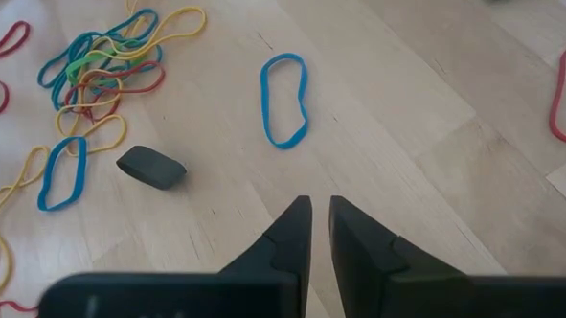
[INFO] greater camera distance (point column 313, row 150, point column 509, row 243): Point column 313, row 150
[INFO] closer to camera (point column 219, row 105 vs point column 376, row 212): Point column 376, row 212
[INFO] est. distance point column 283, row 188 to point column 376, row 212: 2.4 inches
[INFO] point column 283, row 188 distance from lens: 8.2 inches
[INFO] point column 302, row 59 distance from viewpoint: 8.9 inches
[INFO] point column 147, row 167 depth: 8.9 inches
